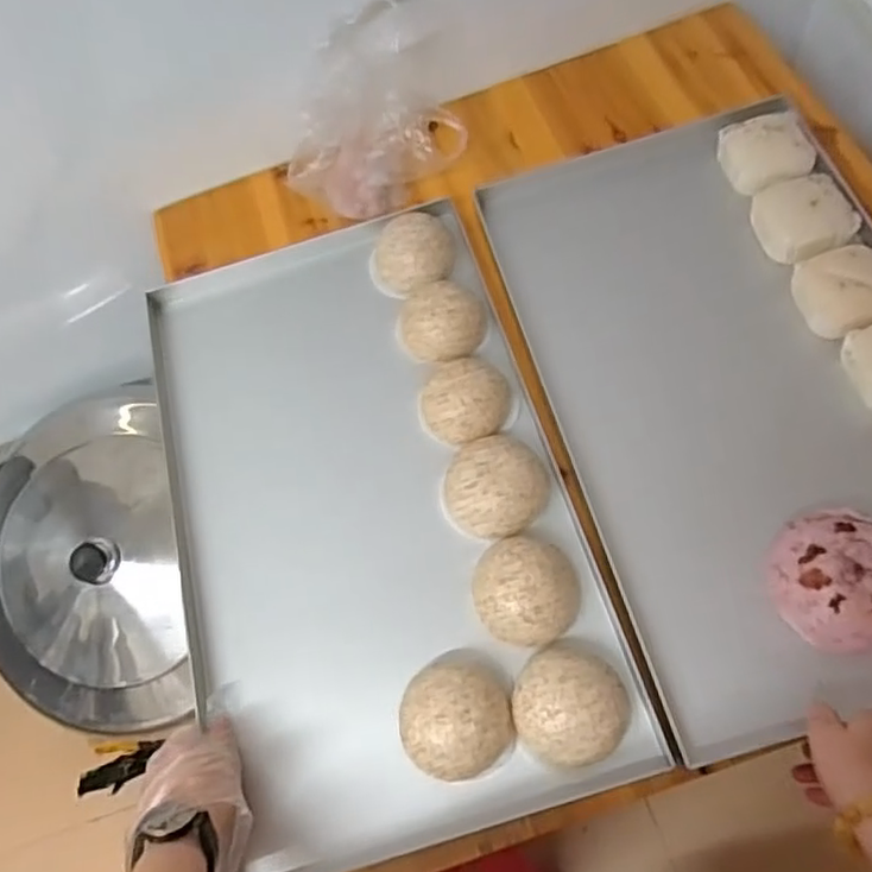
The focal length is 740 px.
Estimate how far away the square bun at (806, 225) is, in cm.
73.2
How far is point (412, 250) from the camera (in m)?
0.76
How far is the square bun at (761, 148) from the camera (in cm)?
77.2
